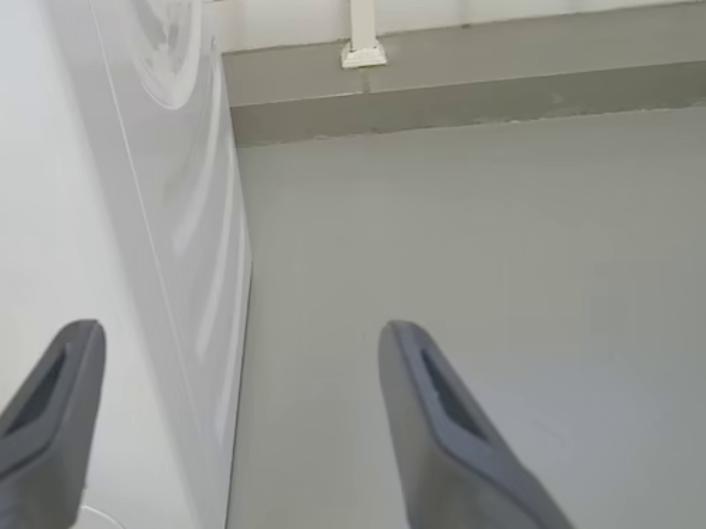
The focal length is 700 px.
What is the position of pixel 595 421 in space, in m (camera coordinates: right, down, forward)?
(0.196, 0.129, 0.633)

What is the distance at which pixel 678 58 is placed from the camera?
40.11 inches

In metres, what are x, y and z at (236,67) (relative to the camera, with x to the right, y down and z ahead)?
(-0.179, -0.305, 1.052)

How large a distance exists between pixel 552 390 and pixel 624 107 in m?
0.541

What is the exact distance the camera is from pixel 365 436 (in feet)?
2.051

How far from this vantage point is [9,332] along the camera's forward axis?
0.343 meters

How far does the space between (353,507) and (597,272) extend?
37.3cm

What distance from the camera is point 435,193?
915 millimetres

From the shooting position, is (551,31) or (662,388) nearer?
(662,388)

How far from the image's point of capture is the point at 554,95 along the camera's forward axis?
102.0 centimetres

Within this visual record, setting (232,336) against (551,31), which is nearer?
(232,336)

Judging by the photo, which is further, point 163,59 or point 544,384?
point 544,384

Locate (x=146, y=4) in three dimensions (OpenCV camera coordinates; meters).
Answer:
(-0.119, -0.151, 0.385)

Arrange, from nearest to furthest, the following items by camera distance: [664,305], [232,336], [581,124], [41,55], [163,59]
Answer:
[41,55]
[163,59]
[232,336]
[664,305]
[581,124]

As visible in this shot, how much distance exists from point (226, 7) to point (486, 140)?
426 millimetres

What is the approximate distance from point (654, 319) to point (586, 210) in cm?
18.2

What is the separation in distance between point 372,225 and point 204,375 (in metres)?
0.414

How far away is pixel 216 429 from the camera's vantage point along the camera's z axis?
0.524m

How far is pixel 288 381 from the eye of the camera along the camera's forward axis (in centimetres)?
67.4

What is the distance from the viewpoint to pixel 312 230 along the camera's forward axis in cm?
86.1

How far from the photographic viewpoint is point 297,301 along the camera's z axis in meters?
0.761

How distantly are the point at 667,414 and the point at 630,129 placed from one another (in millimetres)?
492

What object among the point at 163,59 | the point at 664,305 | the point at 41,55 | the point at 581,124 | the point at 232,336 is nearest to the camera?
the point at 41,55
